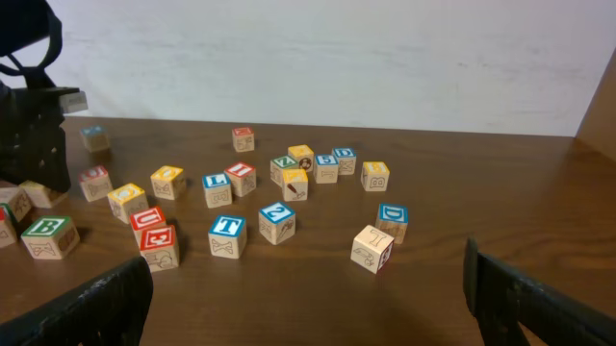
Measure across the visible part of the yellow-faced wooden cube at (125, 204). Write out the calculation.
Physical size ≈ 3.9 cm
Edge pixels: (113, 211), (145, 195)
Size in pixels = √((145 − 113)² + (211 − 195)²) = 36 px
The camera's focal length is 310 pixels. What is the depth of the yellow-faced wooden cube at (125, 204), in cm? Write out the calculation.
Depth = focal length × physical size / size in pixels = 310 × 3.9 / 36 = 33.6 cm
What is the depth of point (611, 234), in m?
0.383
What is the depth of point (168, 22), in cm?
53.0
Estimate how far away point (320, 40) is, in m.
0.547
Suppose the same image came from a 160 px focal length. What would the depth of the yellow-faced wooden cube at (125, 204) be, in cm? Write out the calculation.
Depth = focal length × physical size / size in pixels = 160 × 3.9 / 36 = 17.3 cm
